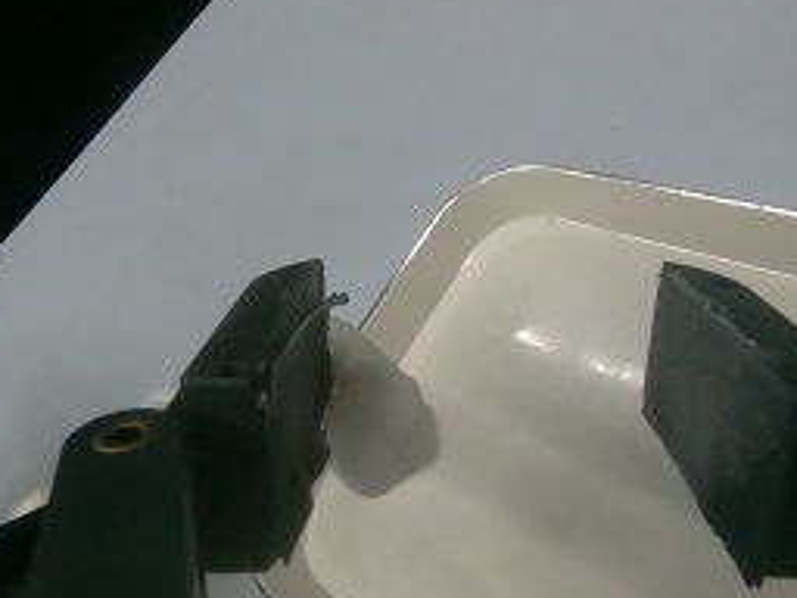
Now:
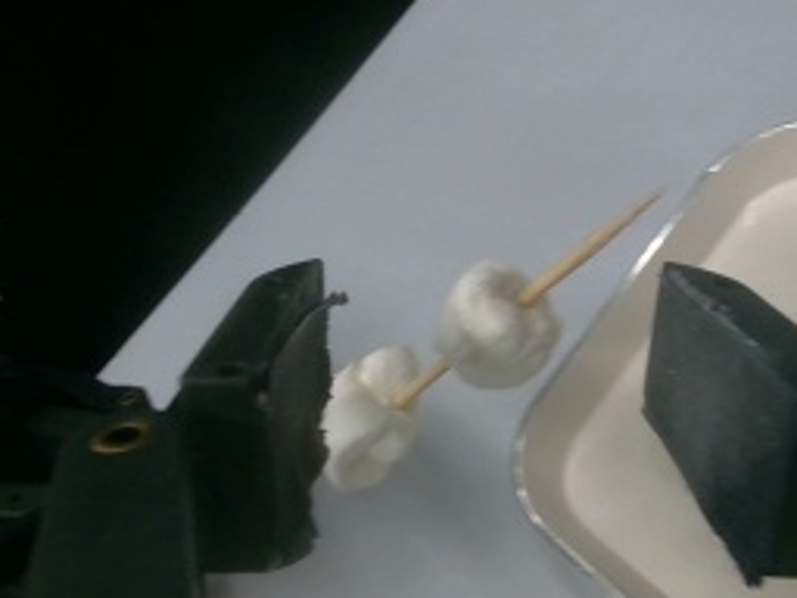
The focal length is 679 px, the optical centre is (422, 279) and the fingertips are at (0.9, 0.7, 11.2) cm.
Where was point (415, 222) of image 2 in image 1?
[177, 263]
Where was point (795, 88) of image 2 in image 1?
[518, 133]
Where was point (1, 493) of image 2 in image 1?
out of view
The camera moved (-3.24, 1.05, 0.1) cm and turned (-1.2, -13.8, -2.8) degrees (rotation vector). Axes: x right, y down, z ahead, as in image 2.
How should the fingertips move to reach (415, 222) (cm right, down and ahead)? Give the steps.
Same point in image 1: (177, 263)
Lens distortion: small
Without the rotation = (177, 263) rotated by (1.2, 13.8, 2.8) degrees = (351, 243)
Disparity in x = 351 - 415 = -64 px
Pixels from centre = 351 - 422 = -71 px
Depth = (focal length * move right - pixels from centre * move ahead) / disparity = (679 * (-3.24) - (-71) * 0.1) / (-64) = (-2199.96 - (-7.1)) / (-64) = -2192.86 / (-64) = 34.3 cm
Right of the camera = (x - centre x) * depth / focal length = (415 - 422) * 34.3 / 679 = -0.4 cm
Down from the camera = (y - centre y) * depth / focal length = (222 - 279) * 34.3 / 679 = -2.9 cm
Offset = (right, down, depth) - fingertips = (-0.4, -2.9, 34.3) - (0.9, 0.7, 11.2) = (-1.3, -3.6, 23.1) cm
If I closed now, would that point be between the fingertips? no
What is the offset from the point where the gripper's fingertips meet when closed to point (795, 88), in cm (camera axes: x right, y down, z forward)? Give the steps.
Same point in image 1: (518, 133)
Lens distortion: small
Without the rotation = (518, 133) rotated by (1.2, 13.8, 2.8) degrees = (703, 117)
Disparity in x = 703 - 795 = -92 px
Pixels from centre = 703 - 422 = 281 px
Depth = (focal length * move right - pixels from centre * move ahead) / disparity = (679 * (-3.24) - 281 * 0.1) / (-92) = (-2199.96 - 28.1) / (-92) = -2228.06 / (-92) = 24.2 cm
Right of the camera = (x - centre x) * depth / focal length = (795 - 422) * 24.2 / 679 = 13.3 cm
Down from the camera = (y - centre y) * depth / focal length = (88 - 279) * 24.2 / 679 = -6.8 cm
Offset = (right, down, depth) - fingertips = (13.3, -6.8, 24.2) - (0.9, 0.7, 11.2) = (12.4, -7.5, 13.0) cm
If I closed now, would that point be between the fingertips? no
